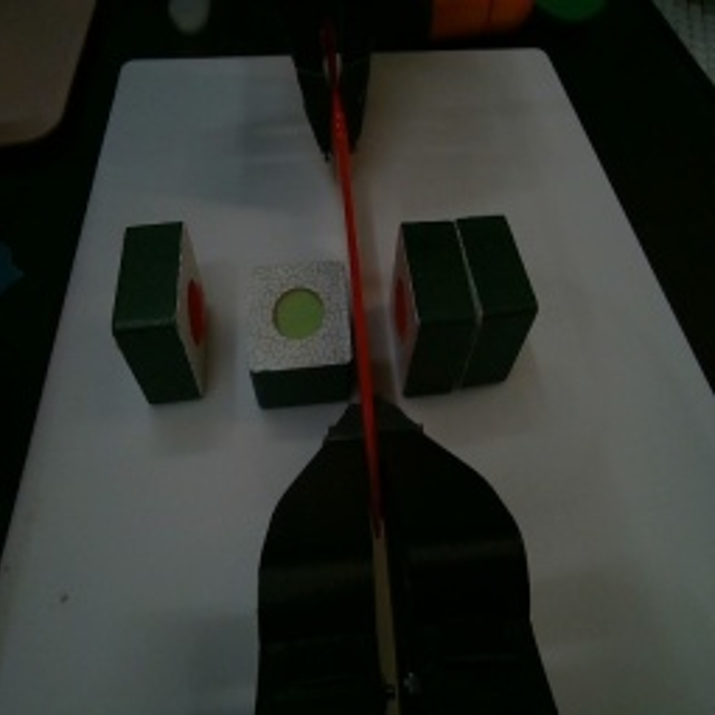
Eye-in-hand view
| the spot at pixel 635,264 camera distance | 208 mm. |
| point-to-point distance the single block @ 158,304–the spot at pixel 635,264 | 213 mm. |
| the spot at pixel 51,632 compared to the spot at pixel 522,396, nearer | The spot at pixel 51,632. |
